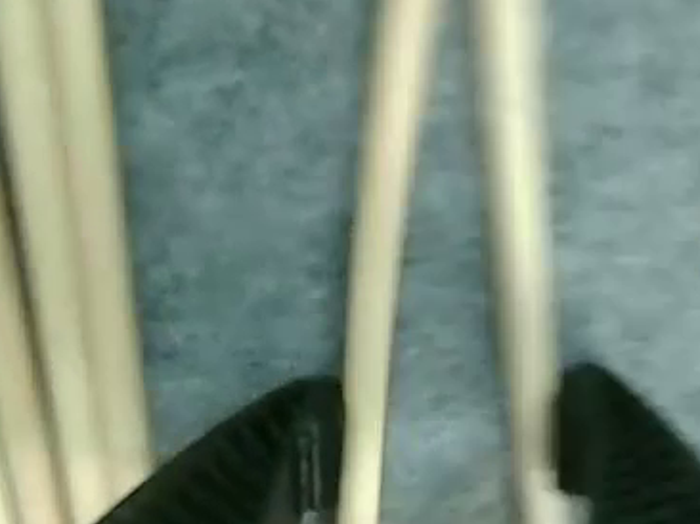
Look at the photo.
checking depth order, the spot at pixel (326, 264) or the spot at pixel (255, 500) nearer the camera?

the spot at pixel (255, 500)

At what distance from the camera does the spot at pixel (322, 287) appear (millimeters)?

around 132 mm

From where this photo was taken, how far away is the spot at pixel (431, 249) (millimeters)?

around 128 mm

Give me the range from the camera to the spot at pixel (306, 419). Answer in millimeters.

around 116 mm

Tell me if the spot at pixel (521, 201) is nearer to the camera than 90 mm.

no

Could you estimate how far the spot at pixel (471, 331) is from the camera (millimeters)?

around 133 mm

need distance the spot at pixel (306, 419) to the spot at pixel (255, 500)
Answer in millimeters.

around 17 mm

